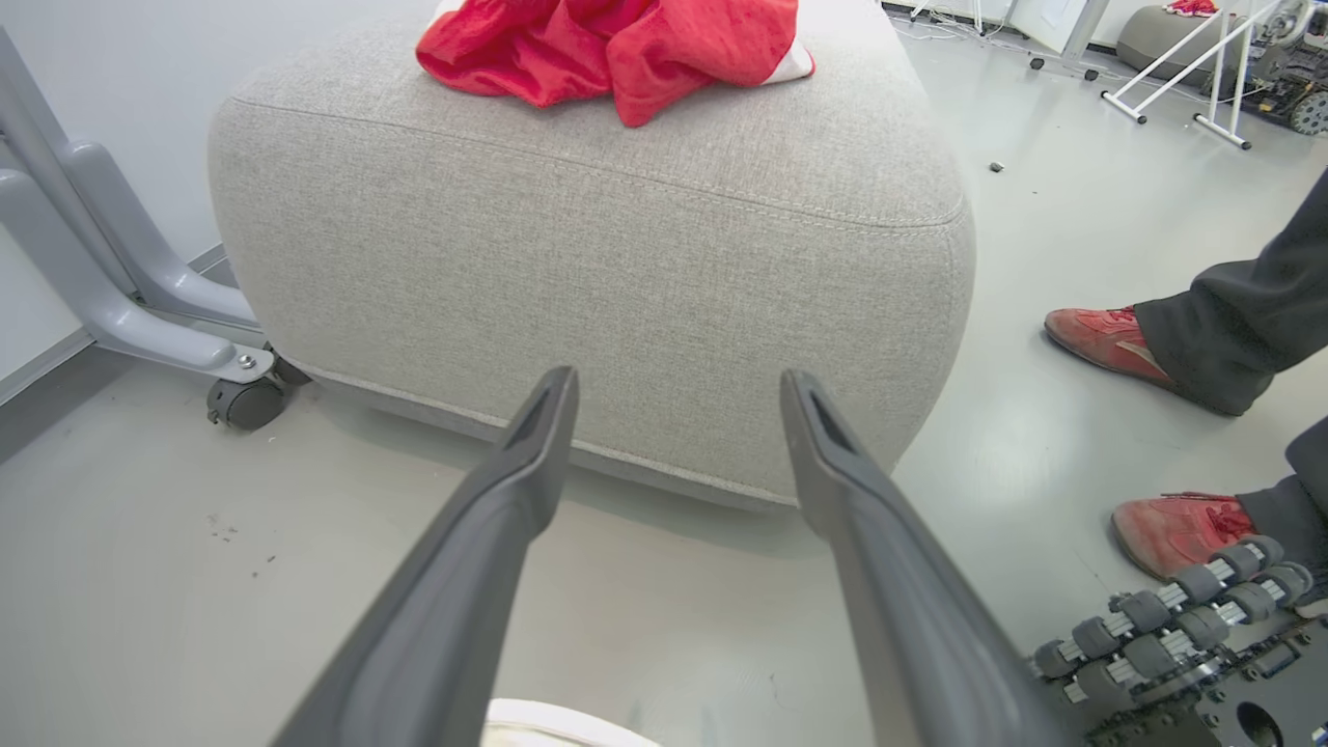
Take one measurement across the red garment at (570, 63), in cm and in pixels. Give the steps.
Real size ~ 21.7 cm
Edges: (420, 63), (779, 63)
Size in pixels = 779 - 420 = 359 px
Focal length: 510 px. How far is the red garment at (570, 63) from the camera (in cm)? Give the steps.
Depth = focal length * real size / size in pixels = 510 * 21.7 / 359 = 30.8 cm
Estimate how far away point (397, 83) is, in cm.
30.9
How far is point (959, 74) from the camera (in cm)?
211.6
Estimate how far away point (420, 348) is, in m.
0.36
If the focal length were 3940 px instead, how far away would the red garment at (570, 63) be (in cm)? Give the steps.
Depth = focal length * real size / size in pixels = 3940 * 21.7 / 359 = 238.2 cm
